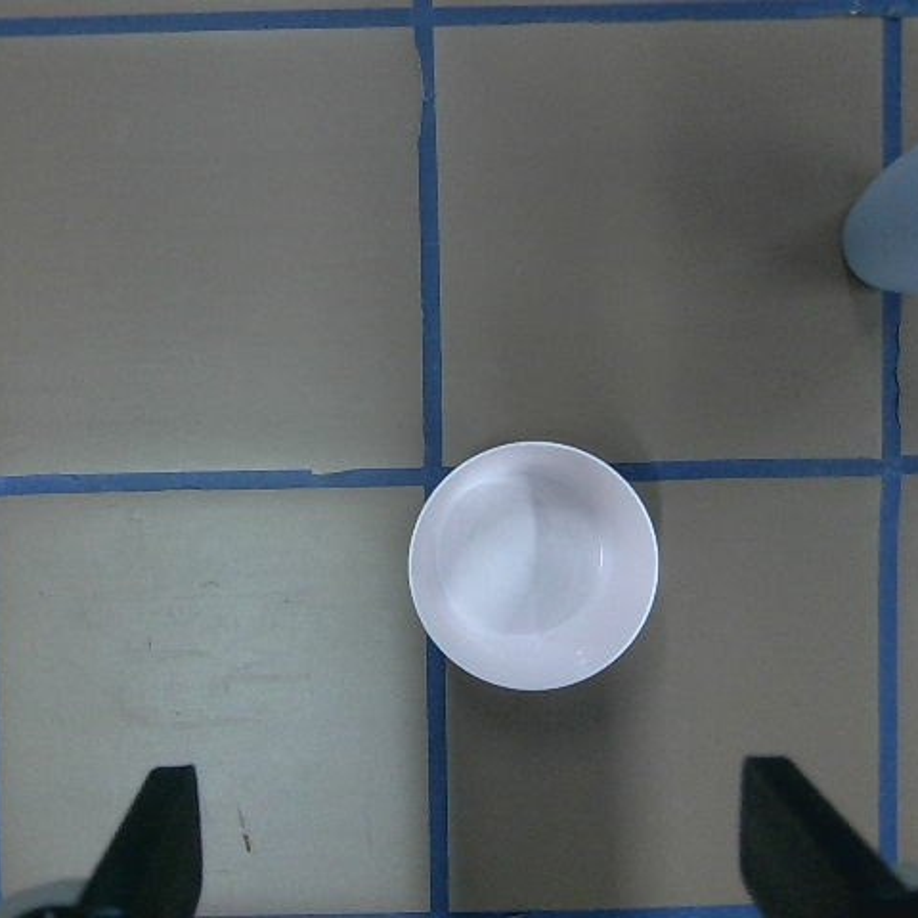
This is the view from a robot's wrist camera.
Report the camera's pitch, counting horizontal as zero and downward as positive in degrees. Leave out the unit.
86

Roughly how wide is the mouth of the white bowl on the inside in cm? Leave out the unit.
11

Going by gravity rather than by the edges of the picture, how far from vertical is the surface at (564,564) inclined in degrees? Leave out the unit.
87

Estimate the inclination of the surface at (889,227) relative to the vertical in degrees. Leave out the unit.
6

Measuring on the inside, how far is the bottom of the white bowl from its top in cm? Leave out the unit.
4

